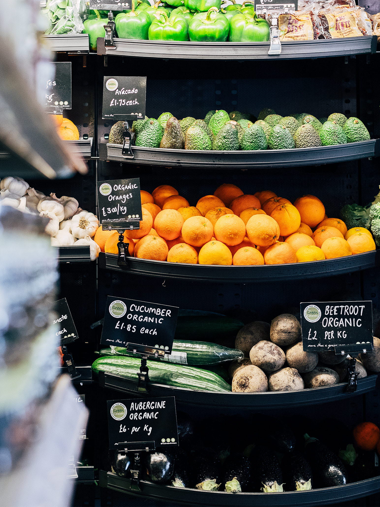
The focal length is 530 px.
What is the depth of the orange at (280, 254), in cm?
208.2
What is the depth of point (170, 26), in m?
2.119
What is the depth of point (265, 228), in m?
2.074
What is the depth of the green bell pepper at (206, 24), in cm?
210.9
